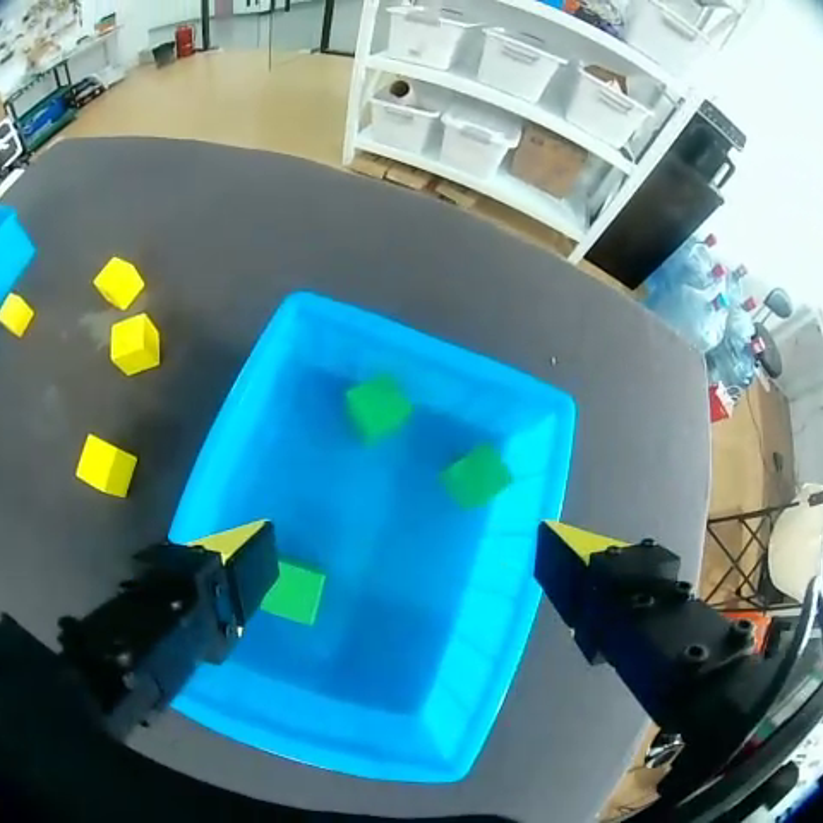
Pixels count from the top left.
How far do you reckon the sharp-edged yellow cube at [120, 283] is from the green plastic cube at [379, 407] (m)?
0.241 meters.
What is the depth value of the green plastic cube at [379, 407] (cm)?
20.5 centimeters.
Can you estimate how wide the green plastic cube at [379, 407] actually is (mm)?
33 millimeters.
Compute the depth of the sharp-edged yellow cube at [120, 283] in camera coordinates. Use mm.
207 millimeters.
